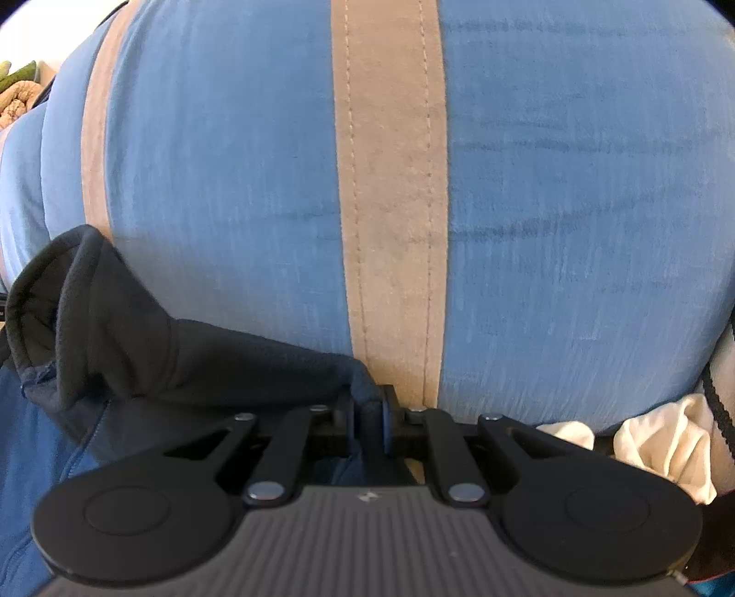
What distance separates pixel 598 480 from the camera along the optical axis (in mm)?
52

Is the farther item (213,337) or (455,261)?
(213,337)

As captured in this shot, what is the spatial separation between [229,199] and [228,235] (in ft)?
0.062

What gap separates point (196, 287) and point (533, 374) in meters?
0.190

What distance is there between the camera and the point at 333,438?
9.2cm

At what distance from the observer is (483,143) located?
0.113 m

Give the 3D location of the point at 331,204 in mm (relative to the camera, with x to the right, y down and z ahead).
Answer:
(-15, -46, 142)

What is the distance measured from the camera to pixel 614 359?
0.431 ft

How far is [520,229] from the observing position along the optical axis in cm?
12.3

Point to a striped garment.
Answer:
(721,391)

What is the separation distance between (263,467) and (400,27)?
15.7 centimetres

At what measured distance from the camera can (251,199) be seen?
152 mm

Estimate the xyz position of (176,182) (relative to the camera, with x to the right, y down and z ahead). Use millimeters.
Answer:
(-106, -73, 162)

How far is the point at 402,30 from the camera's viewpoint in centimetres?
10.3

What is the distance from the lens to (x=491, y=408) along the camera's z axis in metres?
0.162

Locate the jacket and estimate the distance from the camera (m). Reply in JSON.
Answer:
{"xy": [193, 363], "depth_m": 0.156}

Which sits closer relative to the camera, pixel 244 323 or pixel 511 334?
pixel 511 334

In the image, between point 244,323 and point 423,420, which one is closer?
point 423,420

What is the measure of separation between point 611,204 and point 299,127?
5.30 inches
